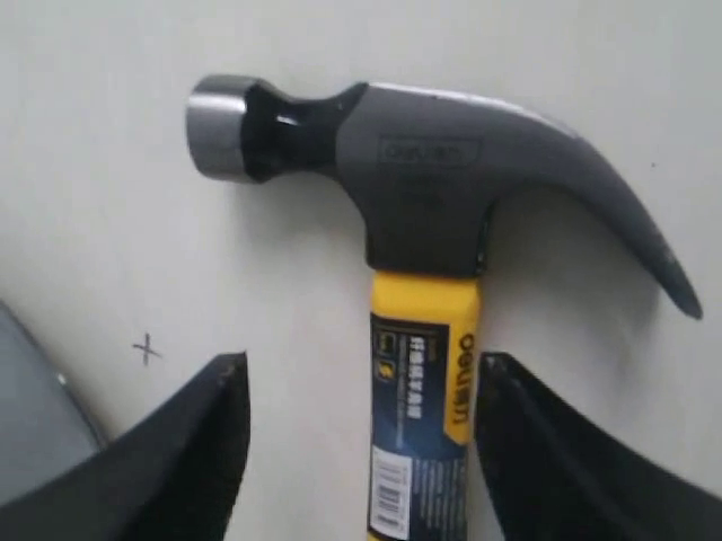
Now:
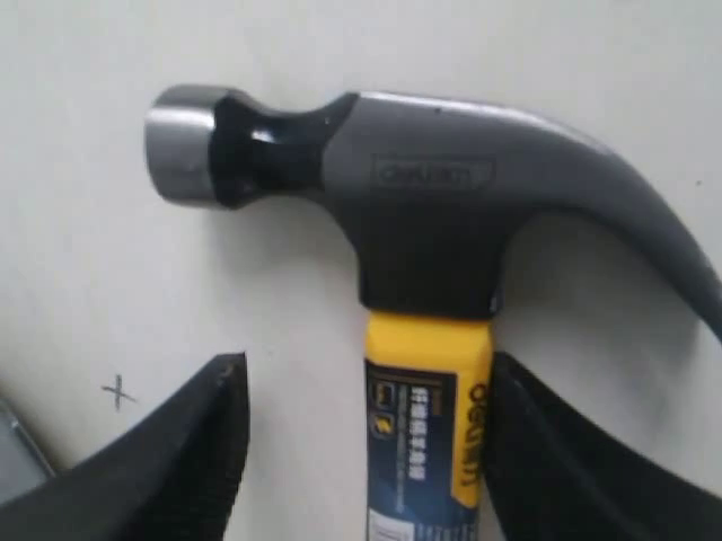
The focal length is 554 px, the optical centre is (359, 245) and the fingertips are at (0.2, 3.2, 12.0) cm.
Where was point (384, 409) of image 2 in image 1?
[386, 356]
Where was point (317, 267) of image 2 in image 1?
[330, 234]
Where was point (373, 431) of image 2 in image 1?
[377, 375]
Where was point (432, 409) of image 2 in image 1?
[428, 356]
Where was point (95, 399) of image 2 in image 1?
[126, 356]
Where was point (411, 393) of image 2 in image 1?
[410, 342]
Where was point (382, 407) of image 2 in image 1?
[385, 354]
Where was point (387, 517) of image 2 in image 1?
[388, 453]
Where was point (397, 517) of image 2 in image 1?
[397, 453]
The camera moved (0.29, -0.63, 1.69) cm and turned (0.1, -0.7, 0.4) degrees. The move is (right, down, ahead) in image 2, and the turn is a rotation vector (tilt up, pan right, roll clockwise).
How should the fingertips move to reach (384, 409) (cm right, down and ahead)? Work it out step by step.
In image 1: (386, 356)
Lens distortion: small
With the camera's turn undone = (386, 356) rotated by (-0.1, 0.7, -0.4) degrees = (394, 357)
Shift in y = 357 - 409 = -52 px
Pixels from centre = 357 - 245 = 112 px
Depth = (focal length * move down - pixels from centre * move ahead) / shift = (554 * (-0.63) - 112 * 1.69) / (-52) = (-349.02 - 189.28) / (-52) = -538.3 / (-52) = 10.4 cm
Right of the camera = (x - centre x) * depth / focal length = (384 - 359) * 10.4 / 554 = 0.5 cm
Down from the camera = (y - centre y) * depth / focal length = (409 - 245) * 10.4 / 554 = 3.1 cm
From the fingertips = (right, down, depth) - fingertips = (0.5, 3.1, 10.4) - (0.2, 3.2, 12.0) = (0.3, -0.1, -1.6) cm
Is that point where the fingertips would close? yes
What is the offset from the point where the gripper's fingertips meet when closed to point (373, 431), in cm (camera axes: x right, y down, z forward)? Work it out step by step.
In image 1: (377, 375)
Lens distortion: small
With the camera's turn undone = (377, 375) rotated by (-0.1, 0.7, -0.4) degrees = (385, 376)
Shift in y = 376 - 431 = -55 px
Pixels from centre = 376 - 245 = 131 px
Depth = (focal length * move down - pixels from centre * move ahead) / shift = (554 * (-0.63) - 131 * 1.69) / (-55) = (-349.02 - 221.39) / (-55) = -570.41 / (-55) = 10.4 cm
Right of the camera = (x - centre x) * depth / focal length = (373 - 359) * 10.4 / 554 = 0.3 cm
Down from the camera = (y - centre y) * depth / focal length = (431 - 245) * 10.4 / 554 = 3.5 cm
From the fingertips = (right, down, depth) - fingertips = (0.3, 3.5, 10.4) - (0.2, 3.2, 12.0) = (0.1, 0.3, -1.6) cm
Is that point where the fingertips would close? yes
